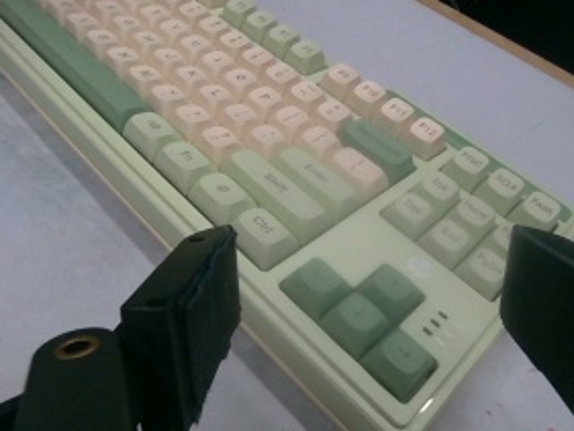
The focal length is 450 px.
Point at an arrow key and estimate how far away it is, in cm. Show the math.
Location: (360, 309)
Edges: (337, 343), (374, 305)
Apparent span = √((374 - 337)² + (343 - 305)²) = 53 px
Actual span ≈ 1.8 cm
Depth = focal length × actual span / apparent span = 450 × 1.8 / 53 = 15.3 cm
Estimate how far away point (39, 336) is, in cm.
14.6
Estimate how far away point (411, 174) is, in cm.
20.7
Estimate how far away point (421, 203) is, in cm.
18.8
